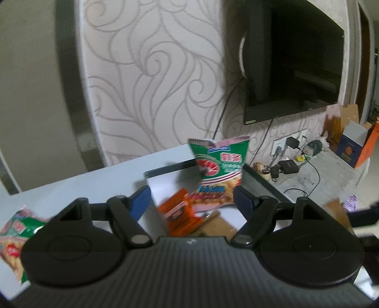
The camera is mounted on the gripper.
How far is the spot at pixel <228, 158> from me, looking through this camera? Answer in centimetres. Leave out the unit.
26
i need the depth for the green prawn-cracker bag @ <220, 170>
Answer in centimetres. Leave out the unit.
25
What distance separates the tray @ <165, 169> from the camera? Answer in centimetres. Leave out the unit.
31
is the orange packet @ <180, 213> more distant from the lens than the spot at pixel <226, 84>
no
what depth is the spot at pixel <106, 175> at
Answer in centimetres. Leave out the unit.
35
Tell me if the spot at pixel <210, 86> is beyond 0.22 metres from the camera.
yes
